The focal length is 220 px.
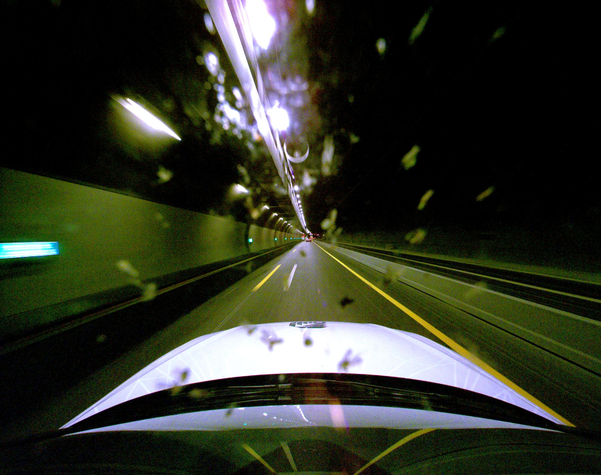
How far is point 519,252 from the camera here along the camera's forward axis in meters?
11.1

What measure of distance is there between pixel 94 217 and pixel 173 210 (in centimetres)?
372

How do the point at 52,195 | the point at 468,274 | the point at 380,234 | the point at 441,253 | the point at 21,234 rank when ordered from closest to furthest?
the point at 21,234 → the point at 52,195 → the point at 468,274 → the point at 441,253 → the point at 380,234

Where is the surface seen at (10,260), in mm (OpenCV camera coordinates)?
(-6186, 499, 4729)

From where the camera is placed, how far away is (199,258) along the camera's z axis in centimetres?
1272

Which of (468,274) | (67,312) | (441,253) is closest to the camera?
(67,312)

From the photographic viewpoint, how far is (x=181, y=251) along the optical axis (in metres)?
11.2

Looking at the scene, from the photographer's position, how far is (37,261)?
5242 mm

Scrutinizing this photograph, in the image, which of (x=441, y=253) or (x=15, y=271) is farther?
(x=441, y=253)

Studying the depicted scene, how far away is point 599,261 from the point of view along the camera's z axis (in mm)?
8028

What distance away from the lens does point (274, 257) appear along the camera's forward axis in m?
17.7

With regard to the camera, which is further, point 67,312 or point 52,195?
point 52,195

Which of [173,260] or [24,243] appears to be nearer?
[24,243]

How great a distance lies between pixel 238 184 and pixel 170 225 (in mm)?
5897

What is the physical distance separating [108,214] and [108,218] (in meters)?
0.14

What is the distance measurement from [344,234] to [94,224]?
199ft

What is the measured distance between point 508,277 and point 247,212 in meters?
18.6

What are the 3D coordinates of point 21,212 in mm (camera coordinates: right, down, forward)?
(-6202, -503, 4919)

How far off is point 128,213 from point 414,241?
22.2 metres

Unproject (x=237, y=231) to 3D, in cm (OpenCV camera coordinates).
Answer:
(-601, -43, 1997)

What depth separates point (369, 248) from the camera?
29.1 metres

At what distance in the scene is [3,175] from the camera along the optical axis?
454 cm

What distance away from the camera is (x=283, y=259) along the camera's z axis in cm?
1614
